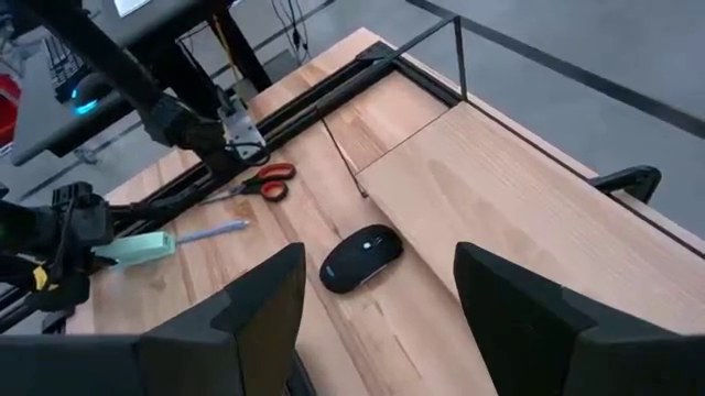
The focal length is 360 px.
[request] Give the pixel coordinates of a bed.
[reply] I don't see the bed anywhere in the frame.
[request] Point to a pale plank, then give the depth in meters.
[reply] <497, 188>, 0.431 m
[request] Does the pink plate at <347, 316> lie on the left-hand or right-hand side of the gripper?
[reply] I can't find the pink plate in this picture.
